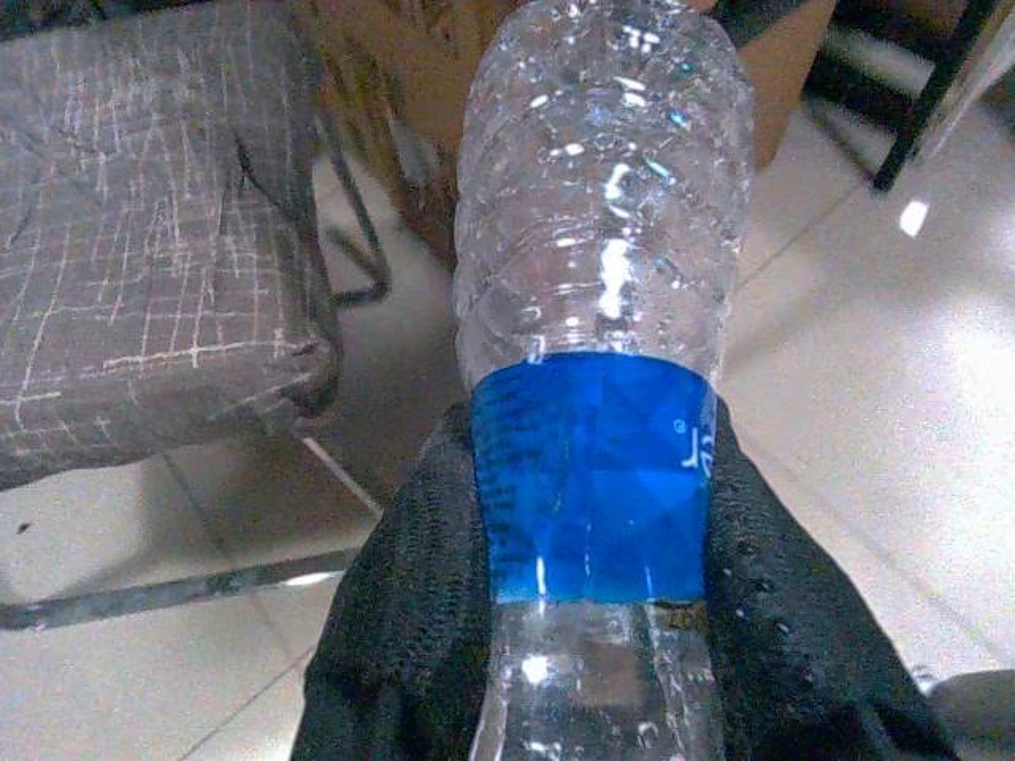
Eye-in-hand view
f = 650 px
Question: In the robot's view, is the blue label at 593,443 narrower than 6.4 centimeters? (yes/no)
Answer: yes

Question: Up or down in the image: which way must the bottle at 605,154 move to reach the blue label at 593,443?
Answer: down

